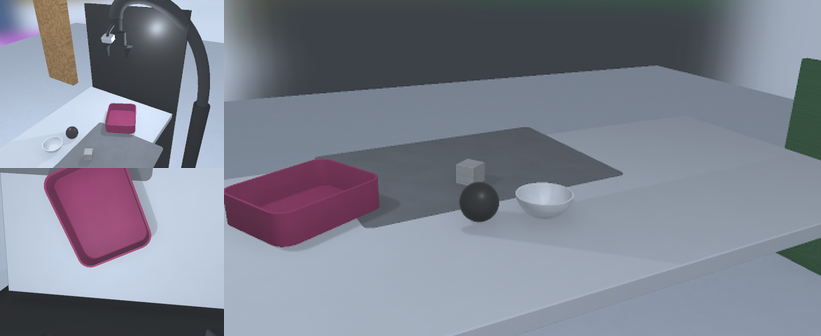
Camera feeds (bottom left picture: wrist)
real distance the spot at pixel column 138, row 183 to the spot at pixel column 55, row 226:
7.7 inches
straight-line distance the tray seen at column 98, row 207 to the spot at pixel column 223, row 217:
10.4 inches
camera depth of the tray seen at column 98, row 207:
17.1 inches
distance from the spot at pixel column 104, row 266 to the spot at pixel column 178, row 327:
8.4 inches
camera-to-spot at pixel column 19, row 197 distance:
17.4 inches
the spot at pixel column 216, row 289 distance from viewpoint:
18.4 inches
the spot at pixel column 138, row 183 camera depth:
16.6 inches
